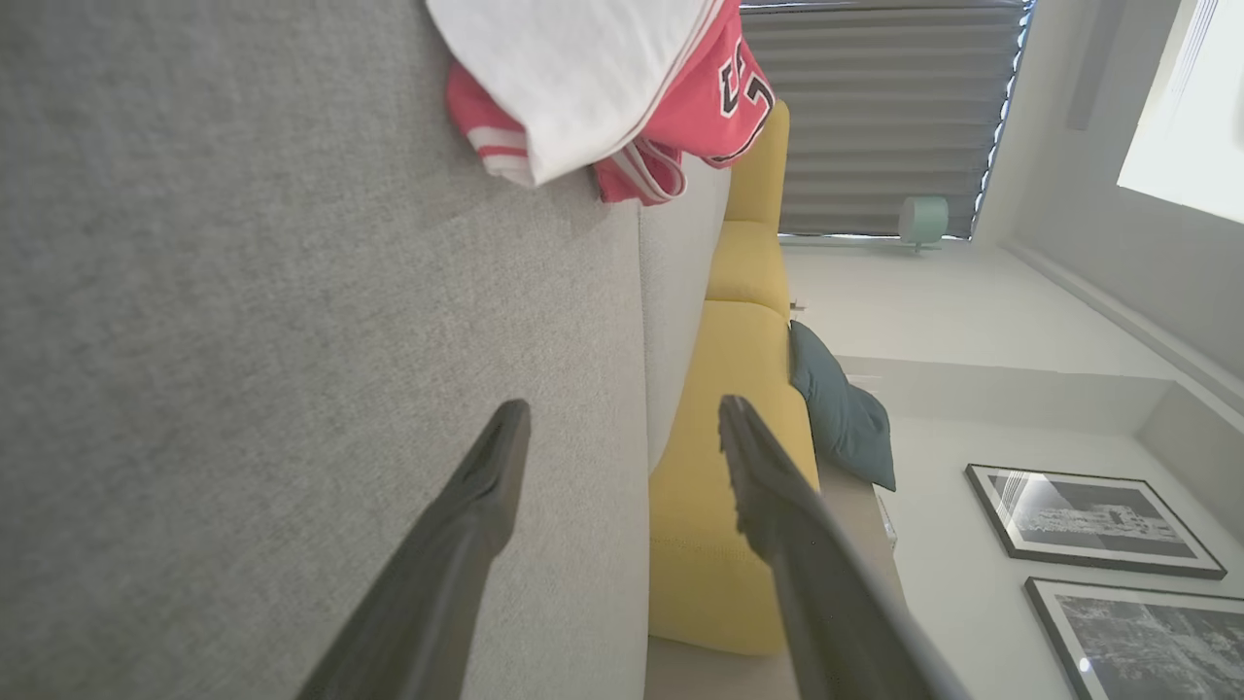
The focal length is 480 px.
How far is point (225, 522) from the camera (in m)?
0.096
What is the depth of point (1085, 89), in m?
2.644
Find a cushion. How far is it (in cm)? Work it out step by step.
Pixel: (848, 419)
Edge pixels: (816, 335), (868, 480)
Size in pixels = √((868 - 816)² + (480 - 335)²) = 154 px
Physical size ≈ 46.2 cm
Depth = focal length · physical size / size in pixels = 480 · 46.2 / 154 = 144.0 cm
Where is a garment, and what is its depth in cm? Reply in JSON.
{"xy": [706, 122], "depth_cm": 21.2}
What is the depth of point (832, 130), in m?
3.266
